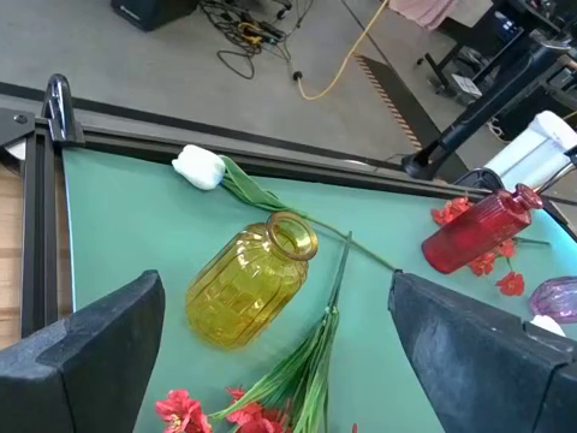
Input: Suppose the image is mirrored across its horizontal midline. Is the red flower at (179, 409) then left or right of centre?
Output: left
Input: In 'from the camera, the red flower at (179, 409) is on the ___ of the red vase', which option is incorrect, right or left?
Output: right
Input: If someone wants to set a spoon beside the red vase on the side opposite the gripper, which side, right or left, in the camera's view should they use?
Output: right
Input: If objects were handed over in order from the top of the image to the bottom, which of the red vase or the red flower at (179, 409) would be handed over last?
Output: the red flower
